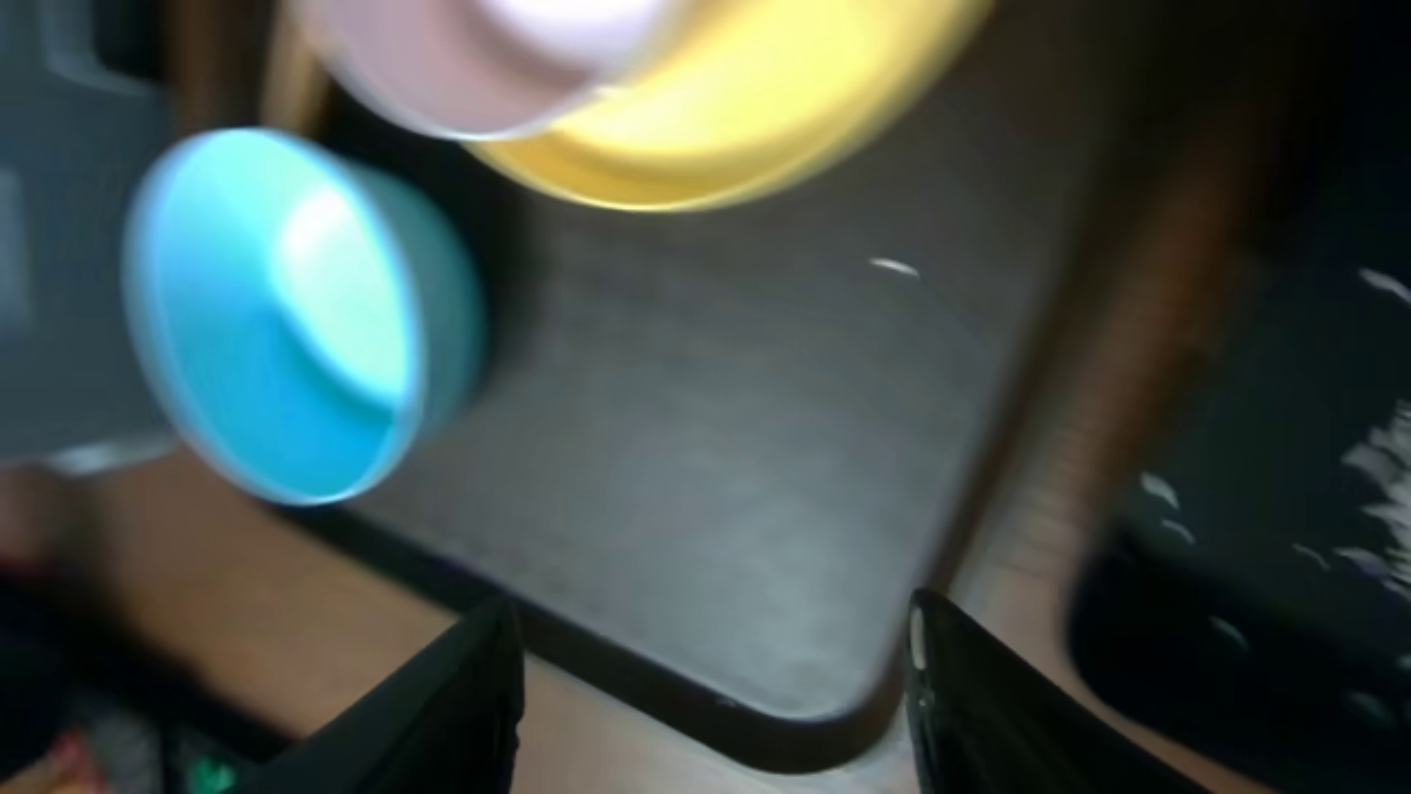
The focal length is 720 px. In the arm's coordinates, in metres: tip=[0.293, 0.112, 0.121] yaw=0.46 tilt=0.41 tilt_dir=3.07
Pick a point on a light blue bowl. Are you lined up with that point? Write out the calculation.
Light blue bowl: at (305, 312)
Spot straight below the gripper: (857, 420)
Gap right in the picture ≈ -0.216 m
Gap up in the picture ≈ 0.023 m
Picture right, in the arm's axes = (cos(yaw), sin(yaw)) = (cos(0.46), sin(0.46)) = (0.896, 0.444)
Picture up, in the arm's axes = (-sin(yaw), cos(yaw)) = (-0.444, 0.896)
Move = gap right · picture right + gap up · picture up = -0.216 · (0.896, 0.444) + 0.023 · (-0.444, 0.896) = (-0.204, -0.075) m
Target = tip + move = (0.293, 0.112) + (-0.204, -0.075) = (0.089, 0.037) m
Length of the move = √((-0.204)² + (-0.075)²) = 0.217 m
Lined up (within 0.02 m)? 0.217 ≥ 0.02, so no
